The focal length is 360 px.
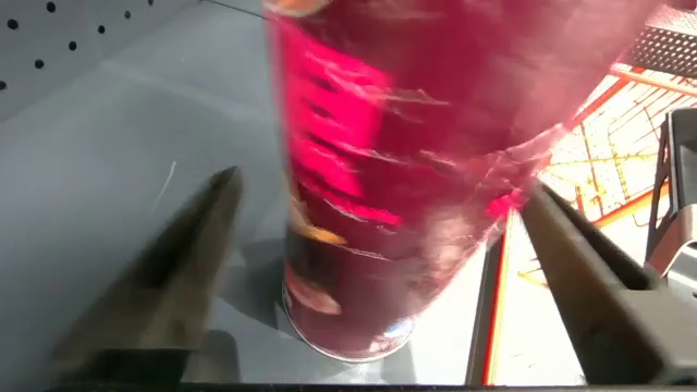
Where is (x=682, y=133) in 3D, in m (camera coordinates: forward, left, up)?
(0.459, -0.429, 0.088)

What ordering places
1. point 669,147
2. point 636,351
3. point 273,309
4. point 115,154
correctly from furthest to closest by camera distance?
point 669,147
point 115,154
point 273,309
point 636,351

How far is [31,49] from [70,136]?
53 millimetres

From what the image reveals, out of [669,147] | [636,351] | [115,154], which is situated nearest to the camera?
[636,351]

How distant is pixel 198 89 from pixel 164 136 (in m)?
0.043

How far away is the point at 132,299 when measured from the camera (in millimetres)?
74

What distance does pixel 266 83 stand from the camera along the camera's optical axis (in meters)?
0.234

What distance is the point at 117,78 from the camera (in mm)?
211

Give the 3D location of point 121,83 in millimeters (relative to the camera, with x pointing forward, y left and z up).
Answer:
(210, 135, 70)

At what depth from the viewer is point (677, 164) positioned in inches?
16.71

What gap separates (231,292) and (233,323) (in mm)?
13

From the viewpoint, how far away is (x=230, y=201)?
0.378 feet

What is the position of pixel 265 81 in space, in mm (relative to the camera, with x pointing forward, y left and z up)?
(235, 55, 79)

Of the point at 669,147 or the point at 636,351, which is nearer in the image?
the point at 636,351

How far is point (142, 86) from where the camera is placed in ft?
0.693

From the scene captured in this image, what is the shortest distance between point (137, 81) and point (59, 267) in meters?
0.122

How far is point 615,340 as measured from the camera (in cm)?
8.0

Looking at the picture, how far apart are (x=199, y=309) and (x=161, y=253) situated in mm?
18

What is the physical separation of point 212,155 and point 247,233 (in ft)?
0.177

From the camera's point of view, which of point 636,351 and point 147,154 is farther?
point 147,154

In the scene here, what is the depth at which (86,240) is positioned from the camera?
0.153 m

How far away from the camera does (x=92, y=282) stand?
14.3cm
